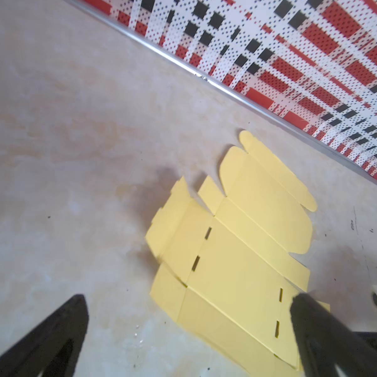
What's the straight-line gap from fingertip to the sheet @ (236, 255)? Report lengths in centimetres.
23.1 cm from the fingertips.
